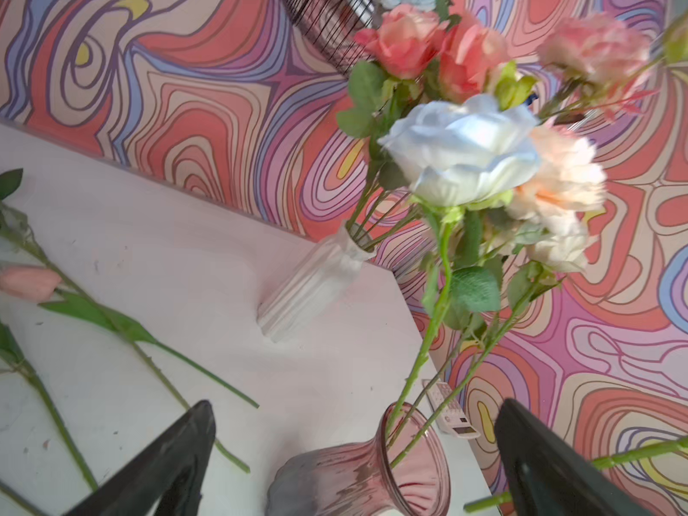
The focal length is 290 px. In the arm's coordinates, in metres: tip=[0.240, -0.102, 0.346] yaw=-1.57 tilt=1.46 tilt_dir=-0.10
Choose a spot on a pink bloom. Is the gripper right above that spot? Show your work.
Pink bloom: pixel (27, 282)
Where the gripper would land: below the image
Gap right in the image ≈ -0.187 m
Gap up in the image ≈ 0.193 m
Image right, in the arm's axes = (cos(yaw), sin(yaw)) = (cos(-1.57), sin(-1.57)) = (0.001, -1.000)
Image up, in the arm's axes = (-sin(yaw), cos(yaw)) = (1.000, 0.001)
Move = gap right · image right + gap up · image up = -0.187 · (0.001, -1.000) + 0.193 · (1.000, 0.001) = (0.193, 0.187) m
New position = tip + move = (0.240, -0.102) + (0.193, 0.187) = (0.433, 0.085) m
Length of the move = √(0.193² + 0.187²) = 0.269 m
Lined up (within 0.02 m)? 0.269 ≥ 0.02, so no
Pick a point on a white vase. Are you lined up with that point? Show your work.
White vase: pixel (325, 273)
Where the gripper would land: below the image
Gap right in the image ≈ 0.088 m
Gap up in the image ≈ 0.293 m
Image right, in the arm's axes = (cos(yaw), sin(yaw)) = (cos(-1.57), sin(-1.57)) = (0.001, -1.000)
Image up, in the arm's axes = (-sin(yaw), cos(yaw)) = (1.000, 0.001)
Move = gap right · image right + gap up · image up = 0.088 · (0.001, -1.000) + 0.293 · (1.000, 0.001) = (0.293, -0.088) m
New position = tip + move = (0.240, -0.102) + (0.293, -0.088) = (0.533, -0.190) m
Length of the move = √(0.293² + (-0.088)²) = 0.306 m
Lined up (within 0.02 m)? 0.306 ≥ 0.02, so no
